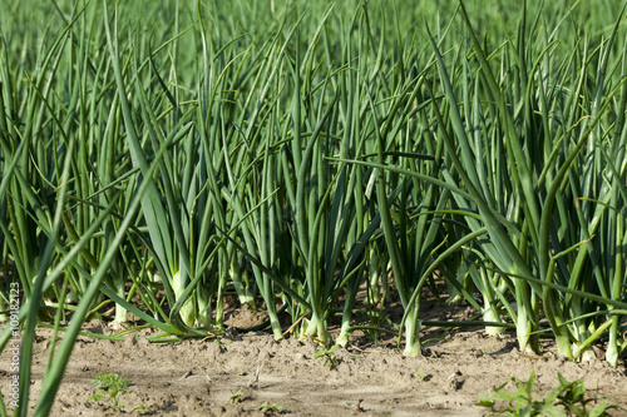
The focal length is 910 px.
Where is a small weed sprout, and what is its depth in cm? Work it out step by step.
Location: (110, 390)
Edge pixels: (92, 383), (129, 392)
Span in the image = sqrt((129 - 92)**2 + (392 - 383)**2) = 38 px
Physical span ~ 5.0 cm
Distance = focal length * physical span / span in the image = 910 * 5.0 / 38 = 119.7 cm
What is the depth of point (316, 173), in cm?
137.3
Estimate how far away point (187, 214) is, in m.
1.387
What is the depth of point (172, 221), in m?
1.313
